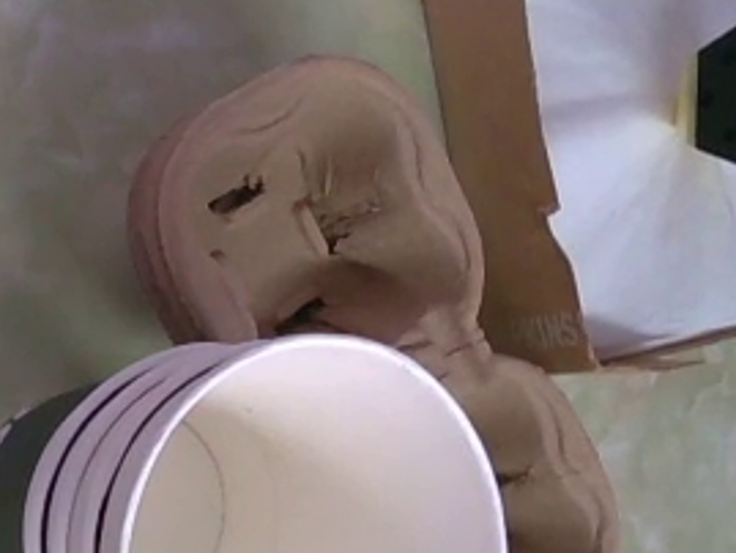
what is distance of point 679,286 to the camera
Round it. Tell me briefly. That's 19 inches.
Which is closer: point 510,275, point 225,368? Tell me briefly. Pretty sure it's point 225,368.
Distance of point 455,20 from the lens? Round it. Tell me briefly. Roughly 17 inches.
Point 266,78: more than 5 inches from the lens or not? Yep.
